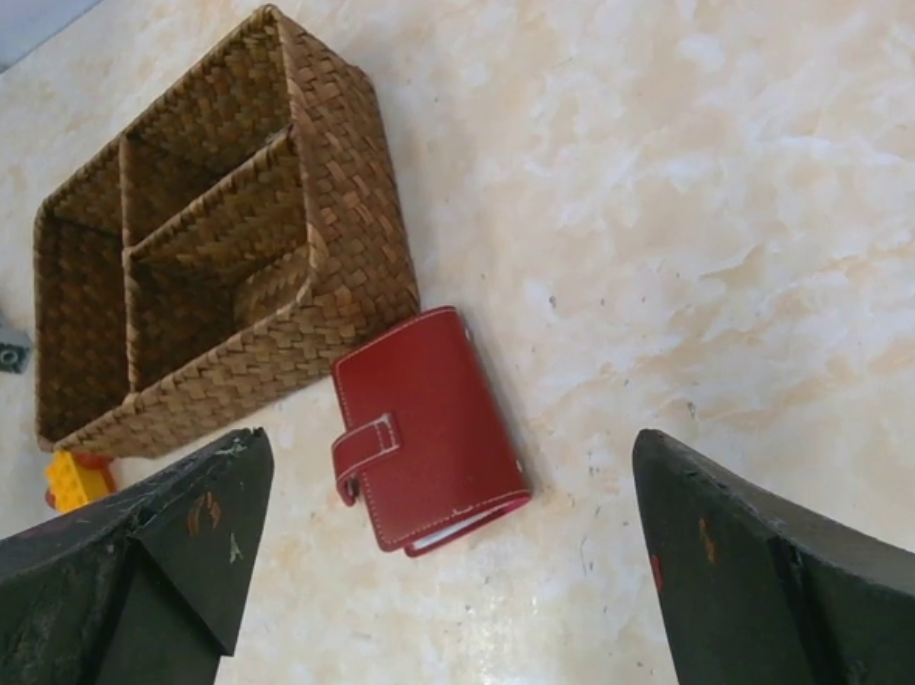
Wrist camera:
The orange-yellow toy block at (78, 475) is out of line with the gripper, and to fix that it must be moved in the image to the right.
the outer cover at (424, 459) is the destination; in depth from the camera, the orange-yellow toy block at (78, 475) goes closer
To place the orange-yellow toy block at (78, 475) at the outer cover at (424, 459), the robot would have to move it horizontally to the right in the image.
